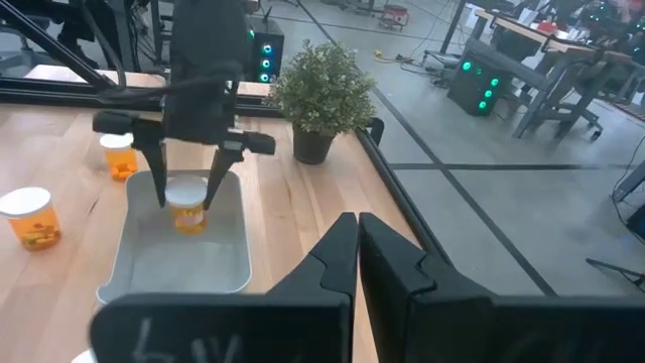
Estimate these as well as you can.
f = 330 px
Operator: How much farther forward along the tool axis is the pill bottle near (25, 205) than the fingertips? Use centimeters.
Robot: Projected onto the approach axis, the distance from the fingertips to the pill bottle near (25, 205) comes to 23.0 centimeters.
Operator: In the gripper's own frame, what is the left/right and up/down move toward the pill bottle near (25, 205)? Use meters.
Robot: The sideways and vertical offset from the gripper's axis to the pill bottle near (25, 205) is 0.340 meters left and 0.097 meters down.
